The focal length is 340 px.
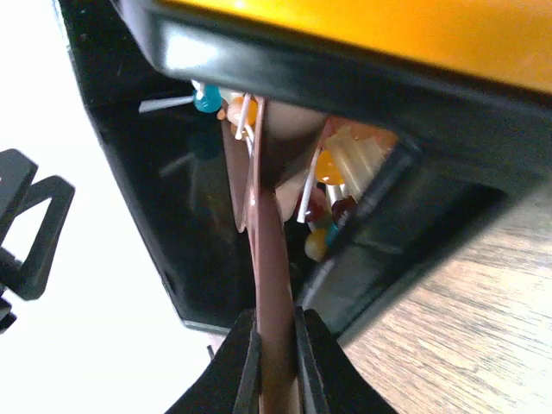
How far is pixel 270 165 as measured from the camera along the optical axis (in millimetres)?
107

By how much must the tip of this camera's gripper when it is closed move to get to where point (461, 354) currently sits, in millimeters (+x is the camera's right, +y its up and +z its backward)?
(65, -18, -23)

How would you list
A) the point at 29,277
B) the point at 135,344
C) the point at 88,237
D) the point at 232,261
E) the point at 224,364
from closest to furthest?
1. the point at 224,364
2. the point at 232,261
3. the point at 29,277
4. the point at 88,237
5. the point at 135,344

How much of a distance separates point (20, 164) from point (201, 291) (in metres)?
0.113

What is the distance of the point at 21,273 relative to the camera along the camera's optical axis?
205 millimetres

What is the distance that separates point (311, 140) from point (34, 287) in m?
0.206

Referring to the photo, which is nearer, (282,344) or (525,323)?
(282,344)

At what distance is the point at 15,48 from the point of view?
44.6 cm

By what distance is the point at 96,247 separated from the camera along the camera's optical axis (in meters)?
0.521

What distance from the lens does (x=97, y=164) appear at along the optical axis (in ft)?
1.671

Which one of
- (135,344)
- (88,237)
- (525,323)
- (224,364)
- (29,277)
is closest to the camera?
(224,364)

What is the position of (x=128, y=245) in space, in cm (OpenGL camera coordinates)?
(-23.8, -6.2, -54.5)

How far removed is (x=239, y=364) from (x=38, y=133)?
53.6 centimetres

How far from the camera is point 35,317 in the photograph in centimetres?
49.1

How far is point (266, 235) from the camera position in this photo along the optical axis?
9.3 cm

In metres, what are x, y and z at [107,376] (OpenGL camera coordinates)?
(-0.277, -0.281, -0.553)

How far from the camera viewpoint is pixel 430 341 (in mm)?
129

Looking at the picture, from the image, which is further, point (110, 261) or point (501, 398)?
point (110, 261)

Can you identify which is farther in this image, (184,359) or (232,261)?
(184,359)

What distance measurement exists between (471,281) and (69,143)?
21.24 inches

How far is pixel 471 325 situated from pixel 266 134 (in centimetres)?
9.2

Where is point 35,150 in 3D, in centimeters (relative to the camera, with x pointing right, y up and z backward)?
(-33.6, 8.0, -46.9)

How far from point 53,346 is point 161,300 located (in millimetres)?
168

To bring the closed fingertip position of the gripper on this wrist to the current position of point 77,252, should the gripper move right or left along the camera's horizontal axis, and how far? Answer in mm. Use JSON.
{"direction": "left", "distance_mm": 302}

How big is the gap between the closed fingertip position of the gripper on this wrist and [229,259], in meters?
0.064

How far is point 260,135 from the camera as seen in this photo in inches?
3.98

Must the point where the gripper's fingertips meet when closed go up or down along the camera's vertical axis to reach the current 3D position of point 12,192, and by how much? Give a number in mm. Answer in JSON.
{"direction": "up", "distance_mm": 41}
